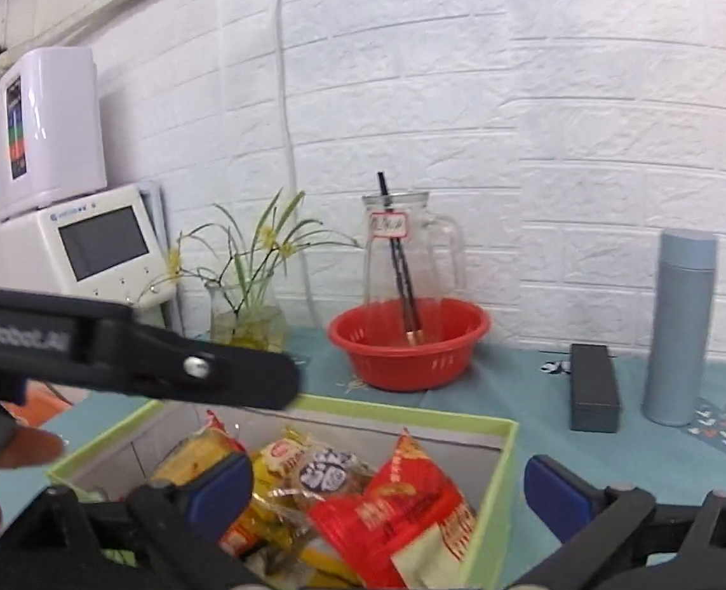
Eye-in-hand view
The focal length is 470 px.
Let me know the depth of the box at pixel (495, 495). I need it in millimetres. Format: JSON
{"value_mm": 212}

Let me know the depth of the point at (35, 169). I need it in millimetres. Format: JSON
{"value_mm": 639}

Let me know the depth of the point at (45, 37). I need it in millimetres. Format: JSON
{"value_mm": 784}

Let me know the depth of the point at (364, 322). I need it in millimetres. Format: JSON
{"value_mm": 606}

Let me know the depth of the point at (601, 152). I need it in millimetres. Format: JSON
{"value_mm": 489}

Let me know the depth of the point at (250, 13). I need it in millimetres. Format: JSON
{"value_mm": 632}

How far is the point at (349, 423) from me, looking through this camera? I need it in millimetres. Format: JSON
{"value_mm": 327}

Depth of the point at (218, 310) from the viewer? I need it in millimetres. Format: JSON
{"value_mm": 628}

